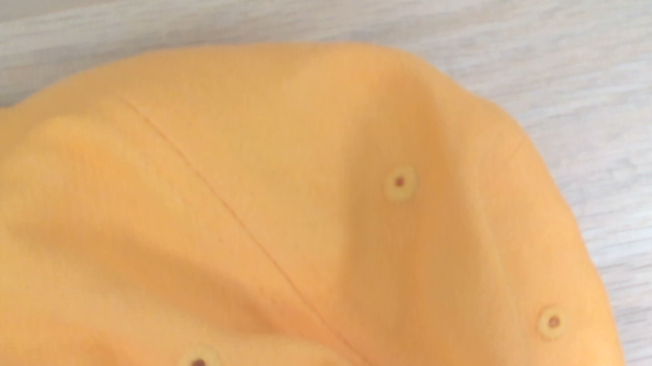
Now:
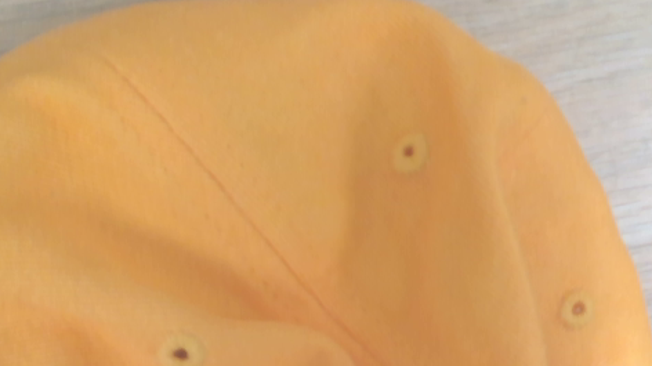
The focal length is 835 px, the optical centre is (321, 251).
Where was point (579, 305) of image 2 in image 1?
[554, 319]
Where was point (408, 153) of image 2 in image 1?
[399, 184]
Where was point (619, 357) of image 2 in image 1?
out of view
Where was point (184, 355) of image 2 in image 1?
out of view
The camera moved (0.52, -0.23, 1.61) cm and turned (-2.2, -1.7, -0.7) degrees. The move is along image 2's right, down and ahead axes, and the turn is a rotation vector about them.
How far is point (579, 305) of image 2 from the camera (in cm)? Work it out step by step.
Same point in image 1: (554, 319)
Lens distortion: small
With the camera's turn undone = (554, 319) rotated by (2.2, 1.7, 0.7) degrees = (580, 290)
Shift in y = 290 − 305 = -15 px
Pixels from centre = 290 − 251 = 39 px
Depth = (focal length × move down − pixels from centre × move ahead) ÷ shift = (835 × (-0.23) − 39 × 1.61) ÷ (-15) = (-192.05 − 62.79) ÷ (-15) = -254.84 ÷ (-15) = 17.0 cm
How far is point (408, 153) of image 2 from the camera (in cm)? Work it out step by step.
Same point in image 1: (399, 184)
Lens distortion: small
With the camera's turn undone = (399, 184) rotated by (2.2, 1.7, 0.7) degrees = (425, 152)
Shift in x = 425 − 408 = 17 px
Pixels from centre = 425 − 321 = 104 px
Depth = (focal length × move right − pixels from centre × move ahead) ÷ shift = (835 × 0.52 − 104 × 1.61) ÷ 17 = (434.2 − 167.44) ÷ 17 = 266.76 ÷ 17 = 15.7 cm
